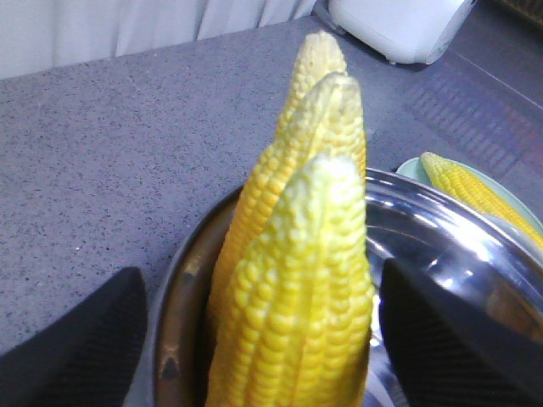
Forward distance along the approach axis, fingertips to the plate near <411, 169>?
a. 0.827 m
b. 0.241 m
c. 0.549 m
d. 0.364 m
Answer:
d
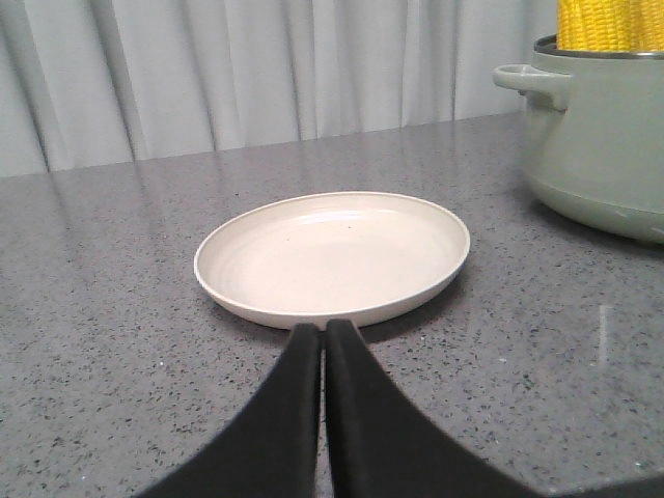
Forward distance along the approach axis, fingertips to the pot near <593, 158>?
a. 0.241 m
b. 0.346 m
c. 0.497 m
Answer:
a
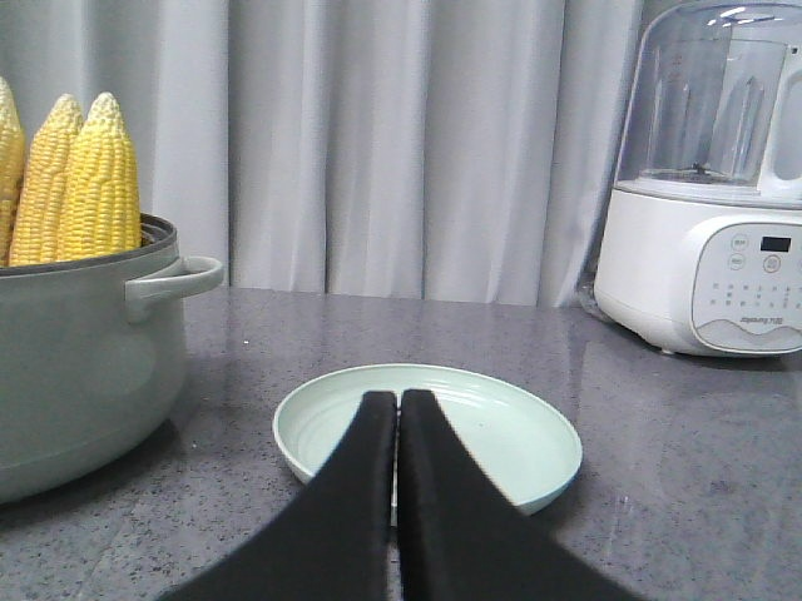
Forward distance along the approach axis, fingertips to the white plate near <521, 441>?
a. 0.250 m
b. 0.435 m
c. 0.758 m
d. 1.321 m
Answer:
a
